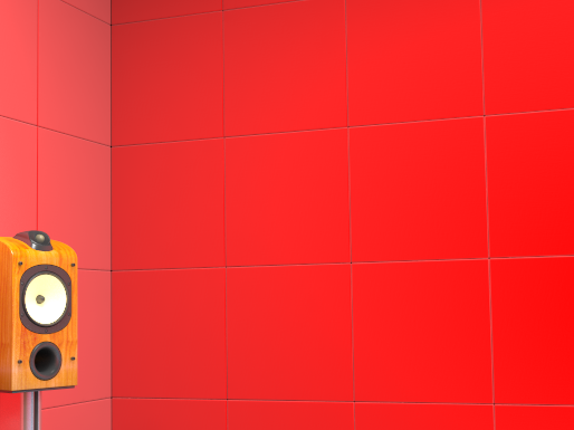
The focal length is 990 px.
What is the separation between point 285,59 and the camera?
3.76 metres

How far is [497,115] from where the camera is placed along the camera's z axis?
345 centimetres

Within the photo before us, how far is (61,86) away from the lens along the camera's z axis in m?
3.69

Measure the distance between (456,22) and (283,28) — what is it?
0.66 metres

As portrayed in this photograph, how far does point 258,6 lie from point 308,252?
97 centimetres

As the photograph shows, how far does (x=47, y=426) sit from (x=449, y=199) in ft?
5.34

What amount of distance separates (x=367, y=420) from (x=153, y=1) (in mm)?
1847

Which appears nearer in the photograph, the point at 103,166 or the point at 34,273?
the point at 34,273

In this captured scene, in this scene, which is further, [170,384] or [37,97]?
[170,384]

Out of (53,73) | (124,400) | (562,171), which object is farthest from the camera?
(124,400)

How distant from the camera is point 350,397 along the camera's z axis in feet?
11.7

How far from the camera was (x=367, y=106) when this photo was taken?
3622 millimetres

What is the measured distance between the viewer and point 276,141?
3.74m

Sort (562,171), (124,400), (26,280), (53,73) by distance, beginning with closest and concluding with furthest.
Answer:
(26,280) → (562,171) → (53,73) → (124,400)

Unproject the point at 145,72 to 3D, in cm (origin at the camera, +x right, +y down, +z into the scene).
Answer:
(-56, -57, 397)

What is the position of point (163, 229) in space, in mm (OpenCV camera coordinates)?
(-483, 57, 3884)

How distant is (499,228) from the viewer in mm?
3413

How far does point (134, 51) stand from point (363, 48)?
962mm

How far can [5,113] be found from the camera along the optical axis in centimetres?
336

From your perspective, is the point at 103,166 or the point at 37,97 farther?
the point at 103,166

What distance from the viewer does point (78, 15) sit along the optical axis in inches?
151

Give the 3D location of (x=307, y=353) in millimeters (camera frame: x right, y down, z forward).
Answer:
(76, 508, 3628)

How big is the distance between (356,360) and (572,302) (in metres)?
0.78
